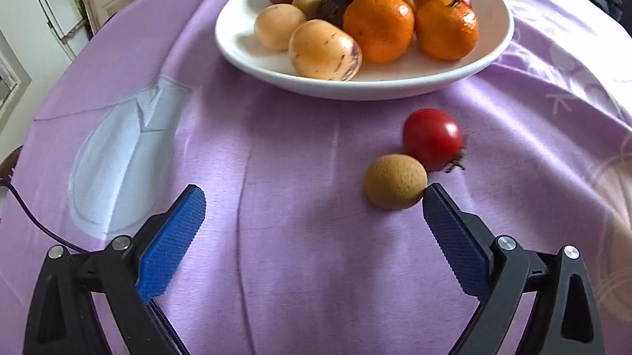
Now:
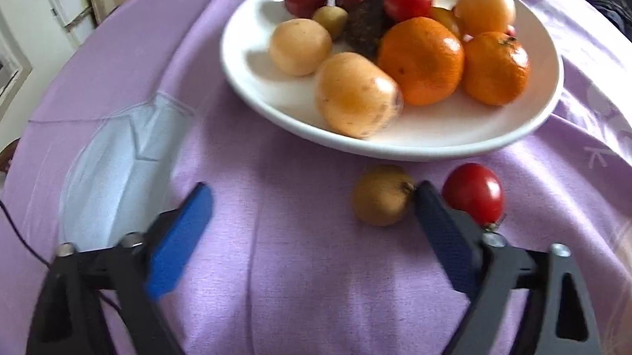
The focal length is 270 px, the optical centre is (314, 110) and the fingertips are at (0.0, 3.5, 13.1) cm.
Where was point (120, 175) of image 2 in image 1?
[127, 147]
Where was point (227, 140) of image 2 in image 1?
[221, 105]
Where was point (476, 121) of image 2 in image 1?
[431, 72]
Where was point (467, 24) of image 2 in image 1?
out of view
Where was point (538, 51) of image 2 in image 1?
[493, 15]
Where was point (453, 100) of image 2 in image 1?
[411, 58]
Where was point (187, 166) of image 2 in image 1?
[187, 125]
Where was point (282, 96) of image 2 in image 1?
[266, 65]
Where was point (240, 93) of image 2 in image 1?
[230, 58]
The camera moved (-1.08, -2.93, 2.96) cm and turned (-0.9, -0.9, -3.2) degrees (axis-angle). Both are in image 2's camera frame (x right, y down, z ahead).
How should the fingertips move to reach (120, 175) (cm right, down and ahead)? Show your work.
Same point in image 1: (127, 147)
Lens distortion: too large to triangulate
Estimated depth ≈ 15.7 cm
Right of the camera ≈ -14.3 cm
Down from the camera ≈ 4.8 cm
From the fingertips = (right, down, depth) − fingertips = (-14.3, 4.8, 15.7) − (0.0, 3.5, 13.1) = (-14.3, 1.3, 2.6) cm
Between the fingers? no
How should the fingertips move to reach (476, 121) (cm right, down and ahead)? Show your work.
Same point in image 1: (431, 72)
Lens distortion: too large to triangulate
Estimated depth ≈ 13.7 cm
Right of the camera ≈ 9.4 cm
Down from the camera ≈ 0.6 cm
From the fingertips = (right, down, depth) − fingertips = (9.4, 0.6, 13.7) − (0.0, 3.5, 13.1) = (9.4, -2.9, 0.6) cm
Between the fingers? no
